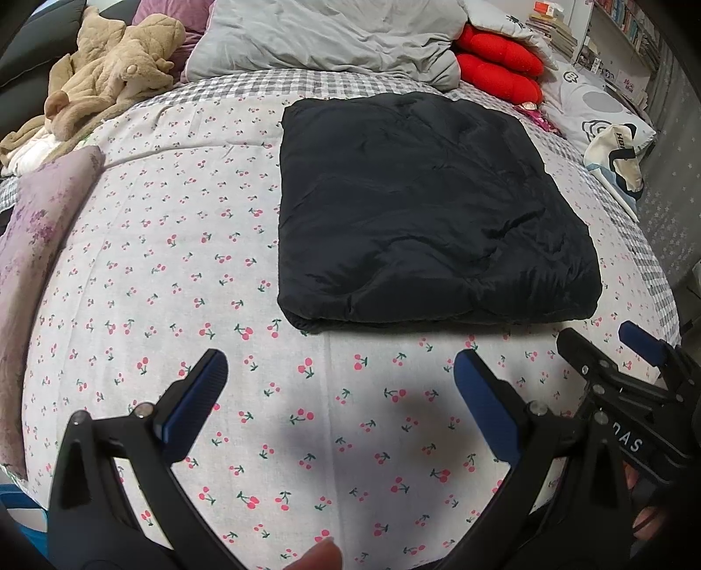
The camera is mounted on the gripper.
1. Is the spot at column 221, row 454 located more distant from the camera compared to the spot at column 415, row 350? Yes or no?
No
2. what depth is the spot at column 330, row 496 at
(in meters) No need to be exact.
~0.17 m
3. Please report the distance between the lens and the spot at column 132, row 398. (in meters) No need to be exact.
~0.18 m
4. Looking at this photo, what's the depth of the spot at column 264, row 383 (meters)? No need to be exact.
~0.21 m
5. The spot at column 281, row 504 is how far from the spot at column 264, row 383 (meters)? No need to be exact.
~0.11 m
